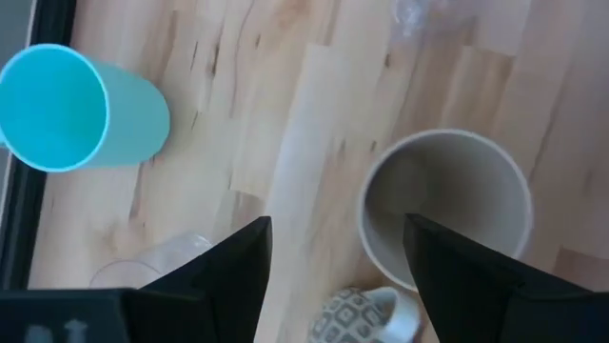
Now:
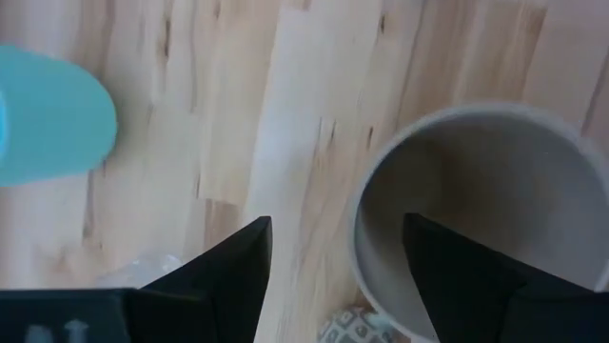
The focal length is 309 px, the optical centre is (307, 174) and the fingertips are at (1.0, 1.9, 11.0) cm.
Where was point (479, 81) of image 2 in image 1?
[460, 110]
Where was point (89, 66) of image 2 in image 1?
[151, 76]
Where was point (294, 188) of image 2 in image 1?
[309, 185]
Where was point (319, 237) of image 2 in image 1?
[327, 227]
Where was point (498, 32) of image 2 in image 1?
[476, 73]
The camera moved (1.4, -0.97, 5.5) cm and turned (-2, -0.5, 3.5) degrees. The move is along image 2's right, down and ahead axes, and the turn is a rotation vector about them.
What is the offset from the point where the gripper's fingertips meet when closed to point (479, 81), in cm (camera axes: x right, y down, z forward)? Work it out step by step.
Same point in image 1: (460, 110)
Lens distortion: small
Without the rotation = (460, 110) rotated by (2, 0.5, -3.5) degrees = (460, 89)
Shift in x = 460 - 479 = -19 px
Pixels from centre = 460 - 307 = 153 px
Depth = (focal length * move right - pixels from centre * move ahead) / shift = (309 * 1.4 - 153 * 5.5) / (-19) = (432.6 - 841.5) / (-19) = -408.9 / (-19) = 21.5 cm
Right of the camera = (x - centre x) * depth / focal length = (479 - 307) * 21.5 / 309 = 12.0 cm
Down from the camera = (y - centre y) * depth / focal length = (81 - 174) * 21.5 / 309 = -6.5 cm
Offset = (right, down, depth) - fingertips = (12.0, -6.5, 21.5) - (1.0, 1.9, 11.0) = (11.0, -8.4, 10.5) cm
Between the fingers? no
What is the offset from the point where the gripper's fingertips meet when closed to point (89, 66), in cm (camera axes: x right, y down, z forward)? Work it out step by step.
Same point in image 1: (151, 76)
Lens distortion: small
Without the rotation = (151, 76) rotated by (2, 0.5, -3.5) degrees = (147, 74)
Shift in x = 147 - 89 = 58 px
Pixels from centre = 147 - 307 = -160 px
Depth = (focal length * move right - pixels from centre * move ahead) / shift = (309 * 1.4 - (-160) * 5.5) / 58 = (432.6 - (-880)) / 58 = 1312.6 / 58 = 22.6 cm
Right of the camera: about -16.1 cm
Down from the camera: about -8.0 cm
Offset = (right, down, depth) - fingertips = (-16.1, -8.0, 22.6) - (1.0, 1.9, 11.0) = (-17.1, -9.9, 11.6) cm
Between the fingers? no
